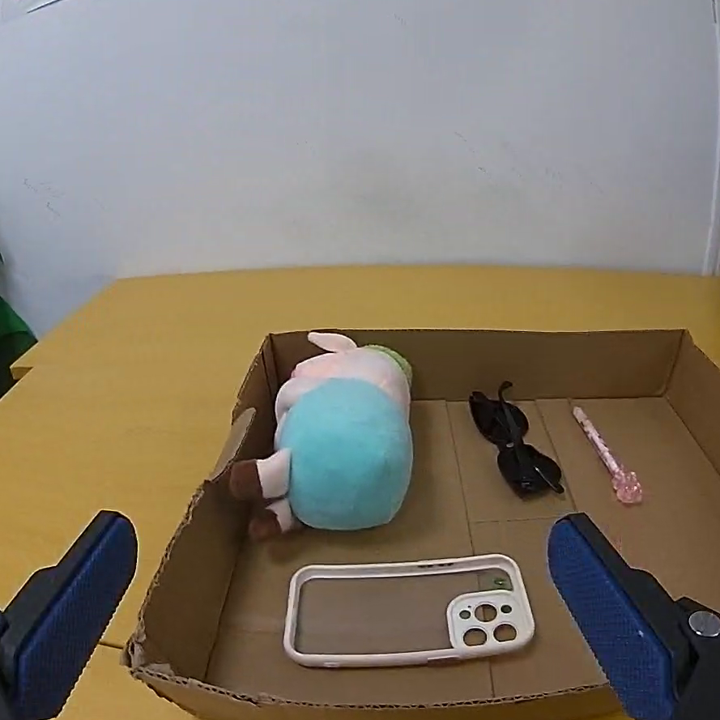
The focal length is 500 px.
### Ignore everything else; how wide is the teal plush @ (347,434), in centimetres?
roughly 8.3 cm

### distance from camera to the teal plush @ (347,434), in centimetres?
roughly 32.3 cm

